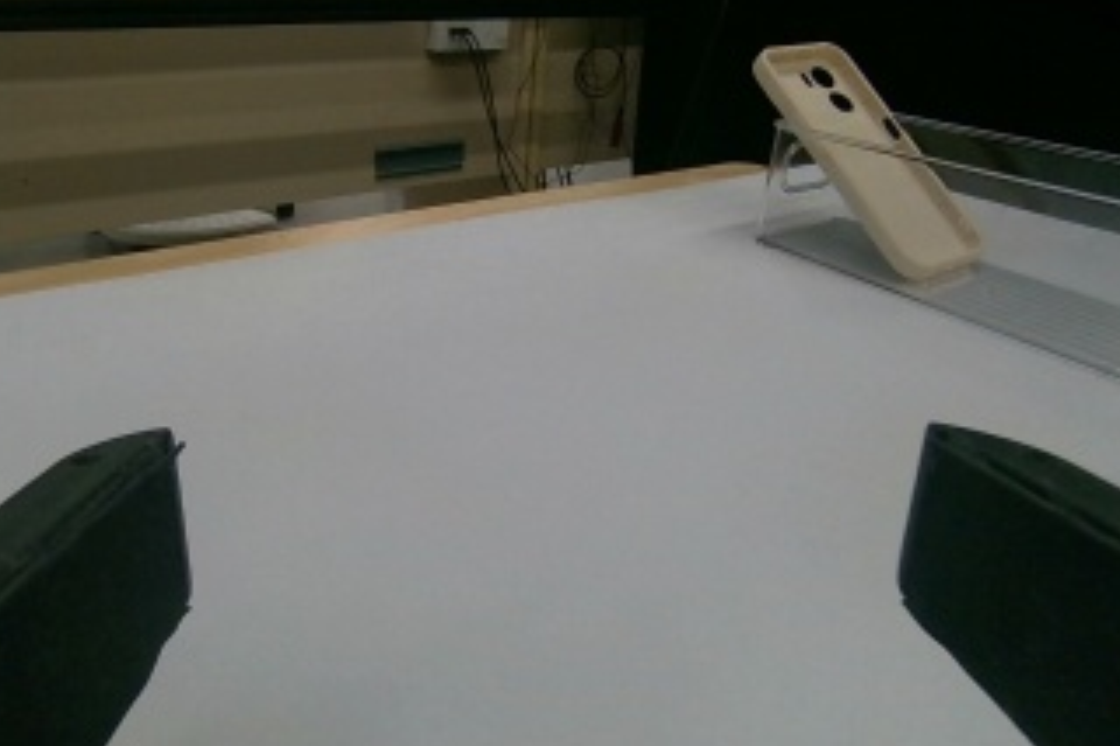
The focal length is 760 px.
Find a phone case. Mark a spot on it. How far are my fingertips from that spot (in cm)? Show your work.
Where the fingertips would meet: at (527, 460), depth ≈ 11.4 cm
Phone case: at (824, 99), depth ≈ 47.7 cm
Forward = object depth − fingertip depth = 47.7 − 11.4 = 36.3 cm
Right of the fingertips ≈ 21.8 cm
Down from the fingertips ≈ -20.4 cm
Distance = √(forward² + right² + down²) = √(36.3² + 21.8² + (-20.4)²) = 47.0 cm
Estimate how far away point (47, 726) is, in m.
0.07
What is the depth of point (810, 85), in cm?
48.4
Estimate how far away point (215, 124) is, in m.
1.37
